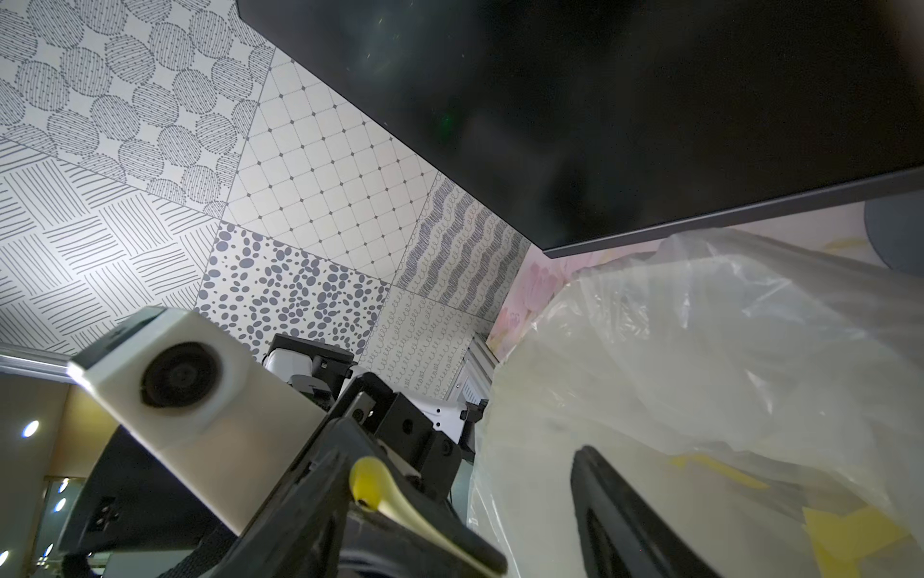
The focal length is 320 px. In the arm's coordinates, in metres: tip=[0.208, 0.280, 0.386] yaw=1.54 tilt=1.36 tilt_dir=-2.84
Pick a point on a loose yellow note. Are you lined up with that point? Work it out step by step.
Loose yellow note: at (372, 482)
Where the gripper would land if lowered straight down: (833, 543)
Gap right in the picture ≈ -0.018 m
Gap up in the picture ≈ -0.003 m
Picture right, in the arm's axes = (cos(yaw), sin(yaw)) = (cos(1.54), sin(1.54)) = (0.031, 1.000)
Picture up, in the arm's axes = (-sin(yaw), cos(yaw)) = (-1.000, 0.031)
Move = gap right * picture right + gap up * picture up = -0.018 * (0.031, 1.000) + (-0.003) * (-1.000, 0.031) = (0.002, -0.018) m
Goal = tip + move = (0.208, 0.280) + (0.002, -0.018) = (0.210, 0.262) m
Length of the move = sqrt(0.002^2 + (-0.018)^2) = 0.018 m
Lined up (within 0.02 m)? 0.018 < 0.02, so yes
